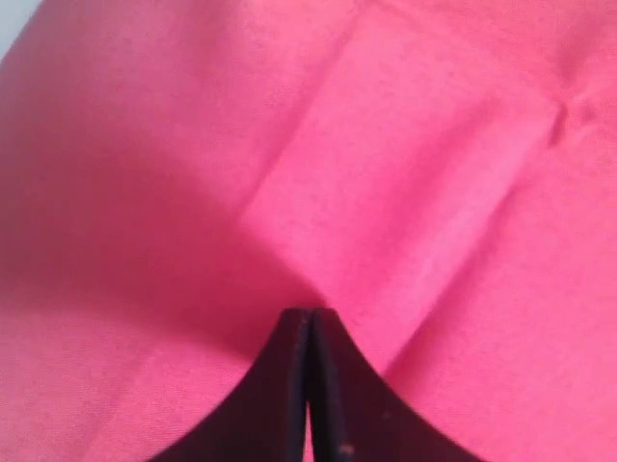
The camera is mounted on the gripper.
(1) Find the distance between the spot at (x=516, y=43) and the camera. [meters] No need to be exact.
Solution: 0.12 meters.
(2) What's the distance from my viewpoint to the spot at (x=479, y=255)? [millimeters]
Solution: 121 millimeters.
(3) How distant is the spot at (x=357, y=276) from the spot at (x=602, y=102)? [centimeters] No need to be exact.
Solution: 7 centimeters.
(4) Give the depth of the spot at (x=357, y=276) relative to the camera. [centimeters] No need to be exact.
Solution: 12 centimeters.
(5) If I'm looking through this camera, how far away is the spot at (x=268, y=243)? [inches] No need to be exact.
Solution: 5 inches.
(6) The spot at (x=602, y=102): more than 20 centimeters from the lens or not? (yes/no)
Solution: No.
